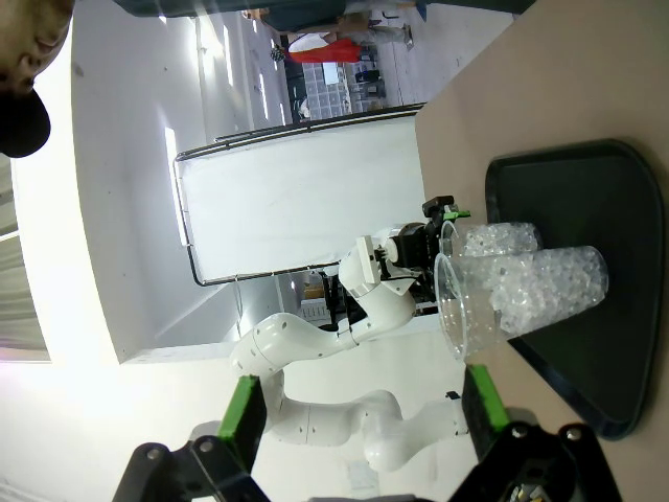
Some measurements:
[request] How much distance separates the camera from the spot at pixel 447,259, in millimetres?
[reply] From the lens, the spot at pixel 447,259 is about 287 mm away.
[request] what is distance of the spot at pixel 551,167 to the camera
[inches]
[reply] In this image, the depth of the spot at pixel 551,167 is roughly 13.4 in.
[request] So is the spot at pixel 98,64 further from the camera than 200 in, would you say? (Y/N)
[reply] N
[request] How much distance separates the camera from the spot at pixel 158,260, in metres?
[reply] The z-distance from the camera to the spot at pixel 158,260 is 2.724 m.
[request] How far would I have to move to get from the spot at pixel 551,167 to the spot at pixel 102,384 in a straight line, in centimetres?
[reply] Measured in 3D, the distance from the spot at pixel 551,167 to the spot at pixel 102,384 is 262.4 cm.
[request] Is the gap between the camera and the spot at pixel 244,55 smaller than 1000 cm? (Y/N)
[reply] Y
